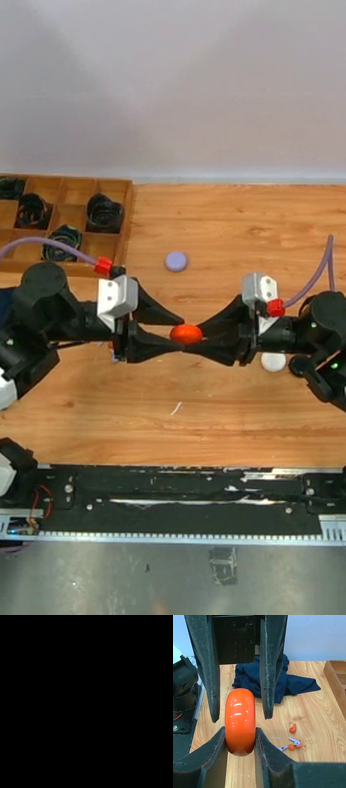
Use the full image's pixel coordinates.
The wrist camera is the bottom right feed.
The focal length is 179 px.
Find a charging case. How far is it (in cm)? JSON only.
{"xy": [240, 720], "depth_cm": 11.1}
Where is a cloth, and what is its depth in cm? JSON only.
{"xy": [296, 684], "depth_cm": 57.8}
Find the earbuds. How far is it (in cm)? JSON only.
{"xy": [292, 729], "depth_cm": 46.6}
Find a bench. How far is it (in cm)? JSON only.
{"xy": [324, 723], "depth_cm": 49.3}
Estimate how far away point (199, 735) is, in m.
0.457
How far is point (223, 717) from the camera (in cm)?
50.5
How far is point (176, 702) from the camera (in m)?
0.470
